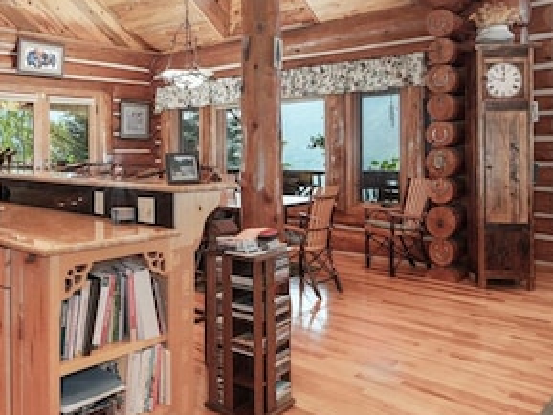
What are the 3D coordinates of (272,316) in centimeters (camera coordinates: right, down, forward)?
(-4, 53, 272)

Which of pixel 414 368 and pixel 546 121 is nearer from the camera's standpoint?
pixel 414 368

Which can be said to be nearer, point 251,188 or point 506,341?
point 251,188

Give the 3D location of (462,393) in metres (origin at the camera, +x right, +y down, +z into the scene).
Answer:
(0.96, 0.97, 3.14)

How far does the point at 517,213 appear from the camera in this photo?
5.30m

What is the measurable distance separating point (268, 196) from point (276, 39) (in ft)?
3.11

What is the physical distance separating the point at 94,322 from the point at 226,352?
78cm

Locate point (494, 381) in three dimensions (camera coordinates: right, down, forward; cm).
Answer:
(118, 95, 331)

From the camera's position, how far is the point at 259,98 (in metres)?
3.15

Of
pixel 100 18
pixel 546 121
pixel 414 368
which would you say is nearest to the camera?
pixel 414 368

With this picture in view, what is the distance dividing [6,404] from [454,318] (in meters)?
3.31

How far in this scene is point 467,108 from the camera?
5.70 meters

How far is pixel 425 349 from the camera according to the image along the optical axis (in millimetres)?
3753

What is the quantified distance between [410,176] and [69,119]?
4823 millimetres

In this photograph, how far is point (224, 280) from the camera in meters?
2.73

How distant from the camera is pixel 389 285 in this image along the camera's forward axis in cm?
534

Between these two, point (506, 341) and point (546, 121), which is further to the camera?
point (546, 121)

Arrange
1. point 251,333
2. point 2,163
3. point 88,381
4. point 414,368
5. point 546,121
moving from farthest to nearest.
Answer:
point 546,121, point 2,163, point 414,368, point 251,333, point 88,381

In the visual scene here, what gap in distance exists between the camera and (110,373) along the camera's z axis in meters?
2.38

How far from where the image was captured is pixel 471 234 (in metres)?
5.73

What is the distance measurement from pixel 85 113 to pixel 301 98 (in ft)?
10.7

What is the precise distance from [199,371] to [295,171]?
4.56 m

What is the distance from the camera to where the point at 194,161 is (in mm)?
2788
